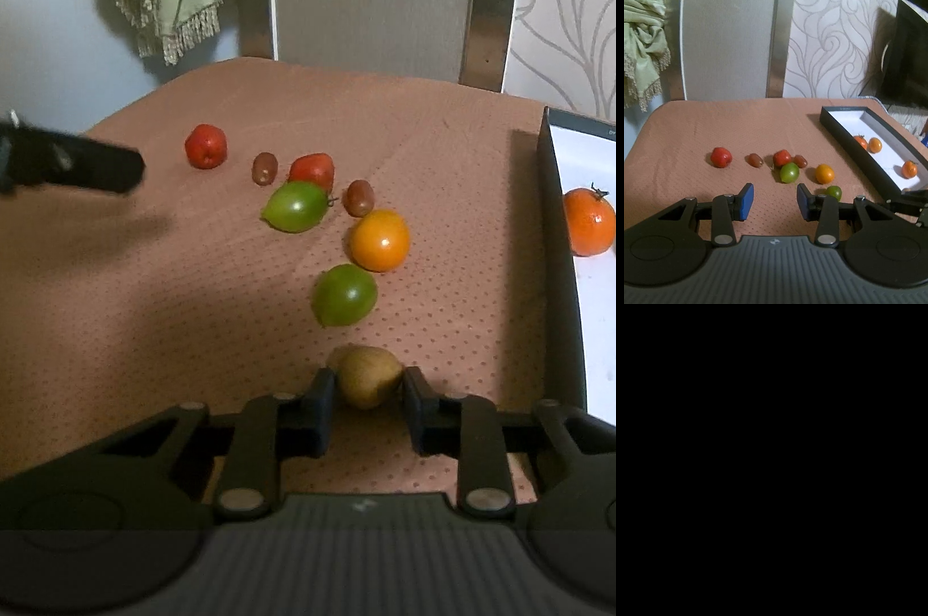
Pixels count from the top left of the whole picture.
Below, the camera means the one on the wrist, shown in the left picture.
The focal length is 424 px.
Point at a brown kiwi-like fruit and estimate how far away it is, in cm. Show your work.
Pixel: (369, 381)
Edge pixels: (344, 401), (386, 350)
Size in pixels = √((386 - 344)² + (401 - 350)²) = 66 px
Real size ≈ 2.4 cm
Distance = focal length × real size / size in pixels = 424 × 2.4 / 66 = 15.4 cm
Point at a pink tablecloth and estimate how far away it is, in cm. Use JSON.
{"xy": [132, 296], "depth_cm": 20.3}
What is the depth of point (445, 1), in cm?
44.5
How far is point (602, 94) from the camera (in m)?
0.496
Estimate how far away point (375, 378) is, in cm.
14.2
